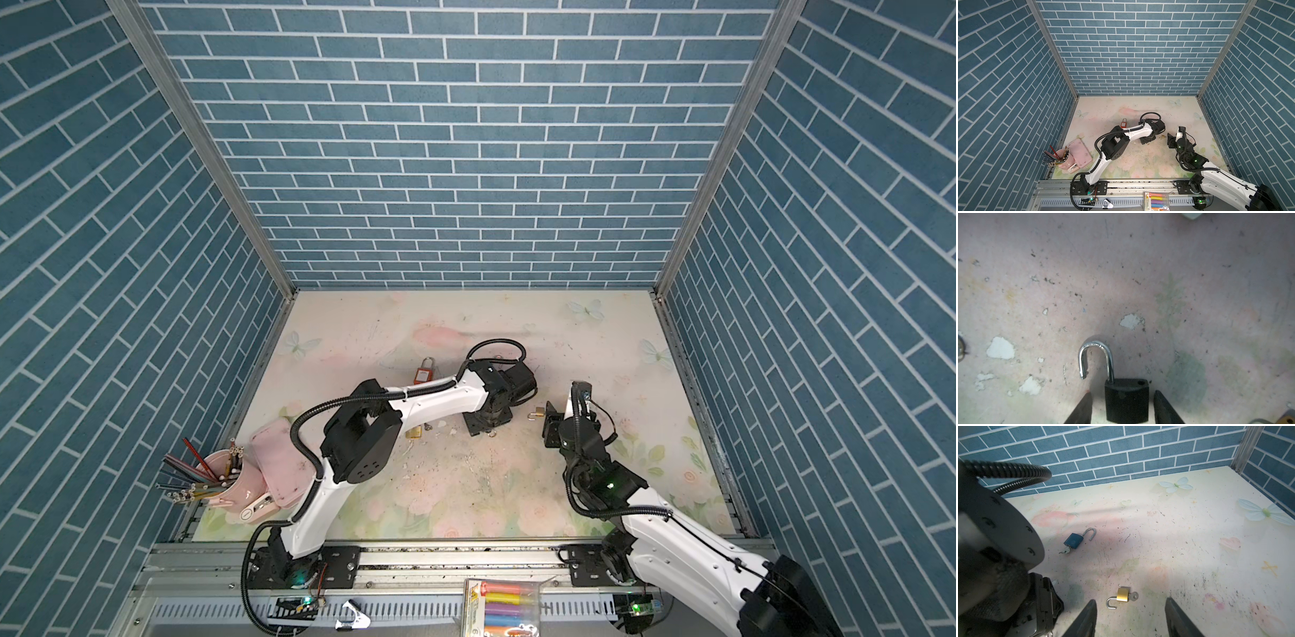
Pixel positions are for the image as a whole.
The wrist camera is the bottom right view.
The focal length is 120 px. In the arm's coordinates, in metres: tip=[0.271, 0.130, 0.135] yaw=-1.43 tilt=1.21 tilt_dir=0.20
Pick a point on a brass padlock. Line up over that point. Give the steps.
Brass padlock: pixel (1123, 594)
Going straight down, the gripper lands at: (1142, 628)
Offset right in the picture ~ -0.028 m
Offset up in the picture ~ 0.044 m
Picture right, in the arm's axes = (cos(yaw), sin(yaw)) = (cos(-1.43), sin(-1.43)) = (0.140, -0.990)
Picture up, in the arm's axes = (-sin(yaw), cos(yaw)) = (0.990, 0.140)
Move = offset right * picture right + offset up * picture up = -0.028 * (0.140, -0.990) + 0.044 * (0.990, 0.140) = (0.040, 0.034) m
Goal = tip + move = (0.271, 0.130) + (0.040, 0.034) = (0.311, 0.164) m
Distance to move = sqrt(0.040**2 + 0.034**2) = 0.052 m
Lined up already (within 0.02 m)? 0.052 >= 0.02, so no
